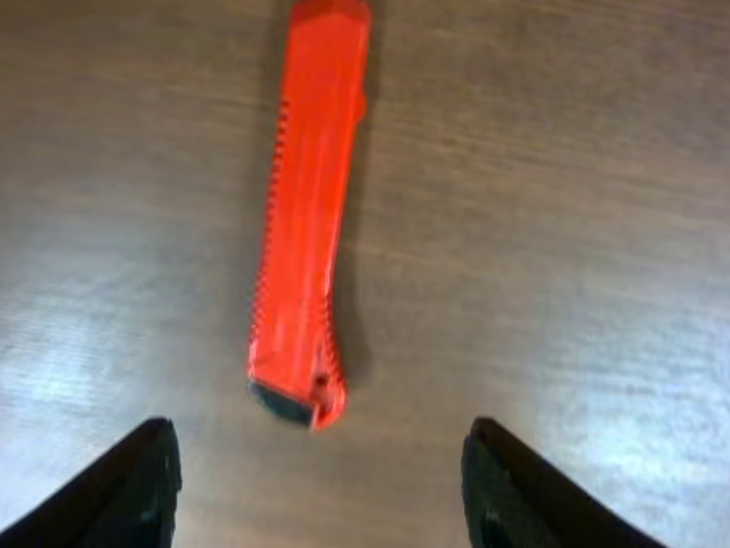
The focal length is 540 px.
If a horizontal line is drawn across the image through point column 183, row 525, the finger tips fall above it.
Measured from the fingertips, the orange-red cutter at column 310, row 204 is 9cm away.
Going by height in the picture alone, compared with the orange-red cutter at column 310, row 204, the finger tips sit lower.
